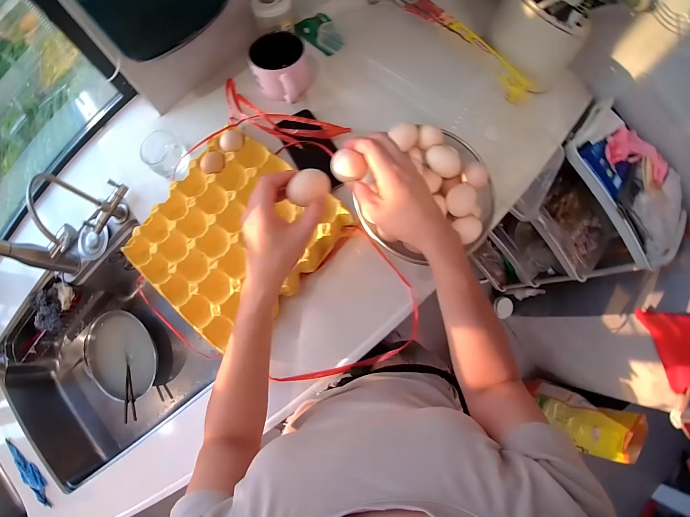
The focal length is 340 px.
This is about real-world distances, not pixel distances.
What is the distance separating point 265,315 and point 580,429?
1.280 metres

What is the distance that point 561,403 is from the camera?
3.594 feet

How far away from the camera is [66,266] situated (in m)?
0.497

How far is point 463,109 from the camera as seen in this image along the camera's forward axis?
21.68 inches

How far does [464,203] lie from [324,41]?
39.6 centimetres

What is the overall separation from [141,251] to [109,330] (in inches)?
13.10

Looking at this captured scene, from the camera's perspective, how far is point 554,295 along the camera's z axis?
114.7cm

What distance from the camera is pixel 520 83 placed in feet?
1.776

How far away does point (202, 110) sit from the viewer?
57.3cm

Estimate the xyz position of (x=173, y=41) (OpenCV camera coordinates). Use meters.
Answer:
(-0.257, -0.345, 0.400)

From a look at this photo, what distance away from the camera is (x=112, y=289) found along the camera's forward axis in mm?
713

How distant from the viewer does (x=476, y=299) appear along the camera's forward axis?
0.342 m

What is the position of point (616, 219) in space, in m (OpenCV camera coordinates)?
(0.606, -0.080, 0.563)

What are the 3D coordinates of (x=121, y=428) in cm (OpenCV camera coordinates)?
(-56.7, 45.4, 65.9)

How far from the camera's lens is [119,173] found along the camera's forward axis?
1.777 ft

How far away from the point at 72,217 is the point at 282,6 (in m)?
0.640

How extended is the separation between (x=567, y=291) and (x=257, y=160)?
1.096 meters
